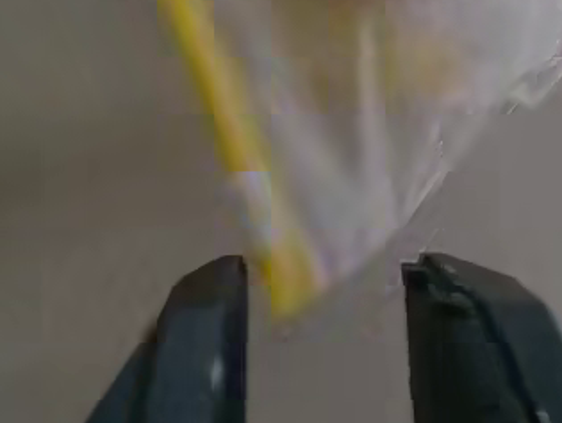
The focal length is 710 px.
1. Depth estimate for the spot at (209, 311), please.
(1) 134mm
(2) 44mm
(3) 77mm
3
2. Depth check: which is nearer the camera, the spot at (204, 315) or the spot at (63, 298)?
(1) the spot at (63, 298)
(2) the spot at (204, 315)
2
3. Is the gap between the camera and the spot at (498, 304) smaller than 200mm?
(1) Yes
(2) No
1
4. Depth estimate for the spot at (115, 400), please.
(1) 123mm
(2) 67mm
2
5. Find the distance between the spot at (470, 327) and the camera.
(1) 114mm
(2) 74mm
2
6. Report the depth value at the spot at (131, 407).
(1) 45mm
(2) 31mm
(3) 66mm
(4) 22mm
3
